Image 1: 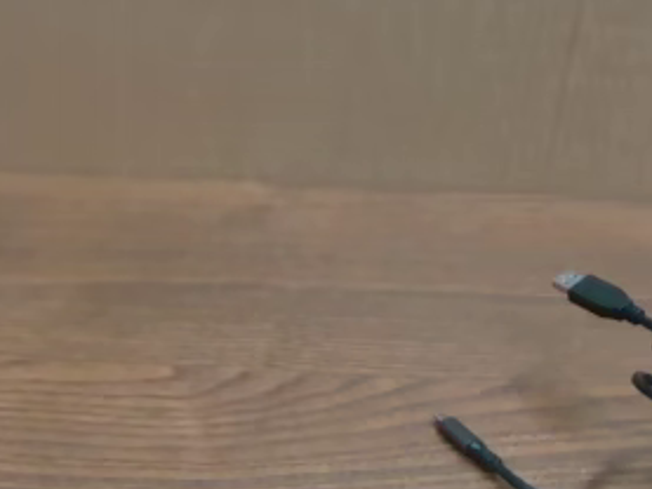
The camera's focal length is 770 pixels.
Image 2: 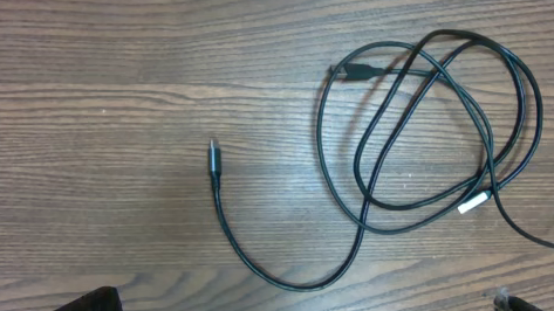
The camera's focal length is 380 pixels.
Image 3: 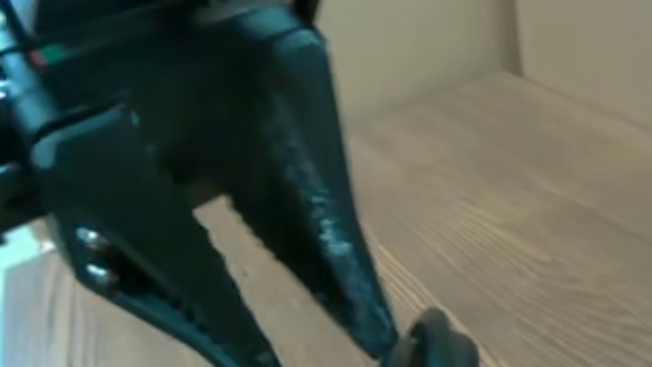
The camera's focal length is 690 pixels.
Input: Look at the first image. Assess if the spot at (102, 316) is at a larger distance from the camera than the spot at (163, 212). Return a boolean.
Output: false
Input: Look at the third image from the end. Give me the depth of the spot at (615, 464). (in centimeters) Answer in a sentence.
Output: Its depth is about 34.7 centimeters.
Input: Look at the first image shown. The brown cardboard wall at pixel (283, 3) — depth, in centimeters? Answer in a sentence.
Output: The camera is 56.8 centimeters from the brown cardboard wall at pixel (283, 3).
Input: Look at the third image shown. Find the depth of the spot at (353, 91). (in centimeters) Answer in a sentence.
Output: It's 106.4 centimeters away.
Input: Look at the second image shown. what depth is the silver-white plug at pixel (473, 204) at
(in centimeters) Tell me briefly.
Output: About 33.8 centimeters.
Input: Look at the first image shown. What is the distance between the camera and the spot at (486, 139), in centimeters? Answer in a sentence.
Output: That's 60.8 centimeters.
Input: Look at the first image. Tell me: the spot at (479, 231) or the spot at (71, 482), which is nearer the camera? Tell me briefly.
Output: The spot at (71, 482), by the look of it.
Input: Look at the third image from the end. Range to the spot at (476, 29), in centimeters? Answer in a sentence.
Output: The depth is 57.3 centimeters.
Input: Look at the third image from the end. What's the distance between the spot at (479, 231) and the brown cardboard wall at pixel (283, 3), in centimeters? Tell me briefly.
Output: roughly 21.9 centimeters
